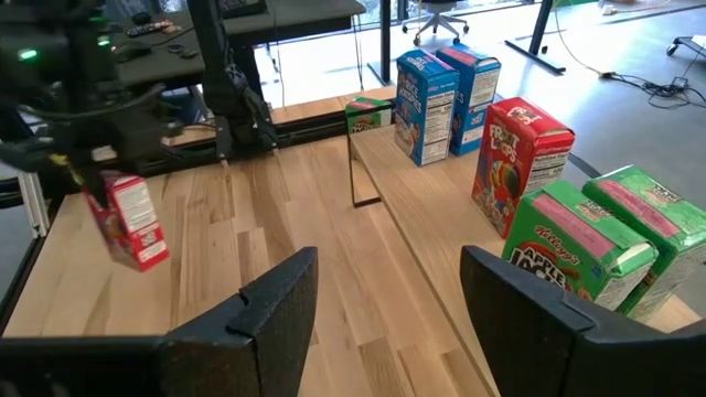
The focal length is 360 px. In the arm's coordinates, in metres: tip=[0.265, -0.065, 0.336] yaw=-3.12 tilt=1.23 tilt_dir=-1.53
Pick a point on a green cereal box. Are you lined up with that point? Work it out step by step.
Green cereal box: pixel (569, 244)
Where the gripper would land, going straight down: below the picture
Error right in the picture ≈ 0.115 m
Error up in the picture ≈ 0.080 m
Picture right, in the arm's axes = (cos(yaw), sin(yaw)) = (cos(-3.12), sin(-3.12)) = (-1.000, -0.022)
Picture up, in the arm's axes = (-sin(yaw), cos(yaw)) = (0.022, -1.000)
Move = error right * picture right + error up * picture up = 0.115 * (-1.000, -0.022) + 0.080 * (0.022, -1.000) = (-0.113, -0.083) m
Goal = tip + move = (0.265, -0.065) + (-0.113, -0.083) = (0.152, -0.148) m
Length of the move = sqrt((-0.113)^2 + (-0.083)^2) = 0.140 m
Lined up (within 0.02 m)? 0.140 >= 0.02, so no
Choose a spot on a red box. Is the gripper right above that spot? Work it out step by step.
Red box: pixel (527, 141)
Where the gripper would land, going straight down: below the picture
Error right in the picture ≈ 0.126 m
Error up in the picture ≈ 0.191 m
Picture right, in the arm's axes = (cos(yaw), sin(yaw)) = (cos(-3.12), sin(-3.12)) = (-1.000, -0.022)
Picture up, in the arm's axes = (-sin(yaw), cos(yaw)) = (0.022, -1.000)
Move = error right * picture right + error up * picture up = 0.126 * (-1.000, -0.022) + 0.191 * (0.022, -1.000) = (-0.122, -0.194) m
Goal = tip + move = (0.265, -0.065) + (-0.122, -0.194) = (0.143, -0.259) m
Length of the move = sqrt((-0.122)^2 + (-0.194)^2) = 0.229 m
Lined up (within 0.02 m)? 0.229 >= 0.02, so no
